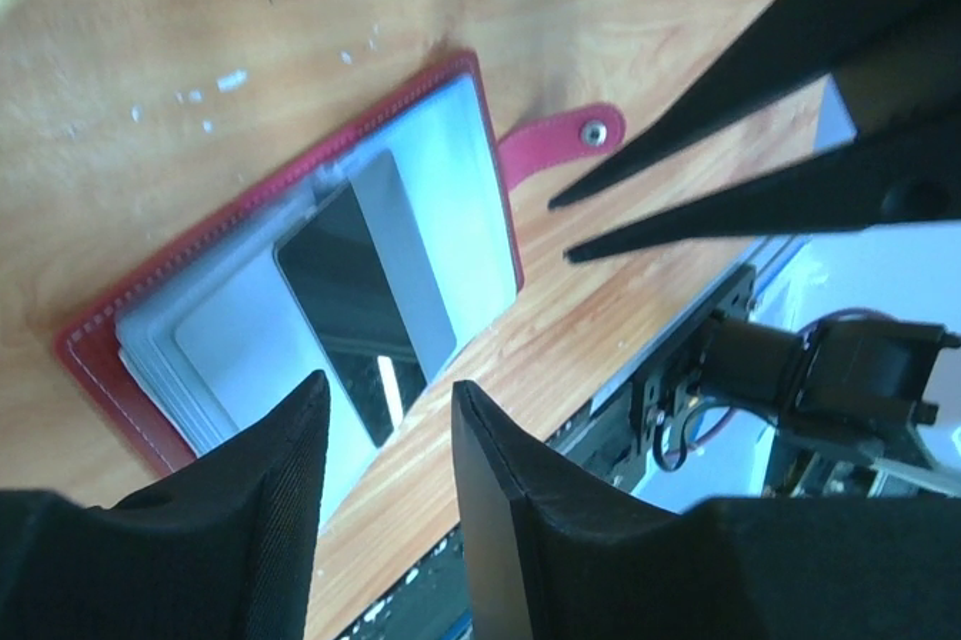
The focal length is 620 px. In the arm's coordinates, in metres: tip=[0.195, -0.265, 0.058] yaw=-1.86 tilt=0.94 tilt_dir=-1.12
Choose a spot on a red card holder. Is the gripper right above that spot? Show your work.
Red card holder: pixel (559, 139)
Going straight down, the gripper lands at: (301, 348)
Gap right in the image: about 0.124 m
Gap up in the image: about 0.056 m
Image right, in the arm's axes = (cos(yaw), sin(yaw)) = (cos(-1.86), sin(-1.86)) = (-0.285, -0.958)
Image up, in the arm's axes = (-sin(yaw), cos(yaw)) = (0.958, -0.285)
Move = gap right * image right + gap up * image up = 0.124 * (-0.285, -0.958) + 0.056 * (0.958, -0.285) = (0.018, -0.135) m
Goal = tip + move = (0.195, -0.265) + (0.018, -0.135) = (0.213, -0.400) m
Length of the move = sqrt(0.018^2 + (-0.135)^2) = 0.136 m
Lined up (within 0.02 m)? 0.136 >= 0.02, so no
